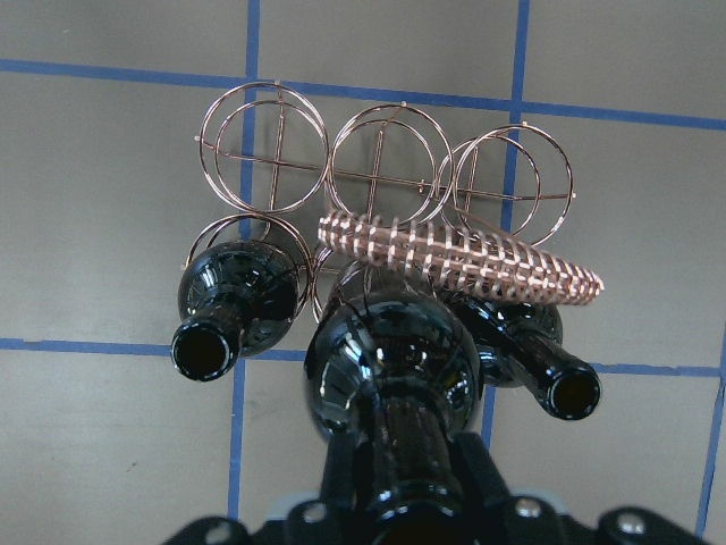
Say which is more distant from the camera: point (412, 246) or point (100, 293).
Point (100, 293)
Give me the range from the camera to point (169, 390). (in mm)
Approximately 480 millimeters
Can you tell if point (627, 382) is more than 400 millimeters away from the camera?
Yes
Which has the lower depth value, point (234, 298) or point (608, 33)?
Point (234, 298)
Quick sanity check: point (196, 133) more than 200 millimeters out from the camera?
Yes
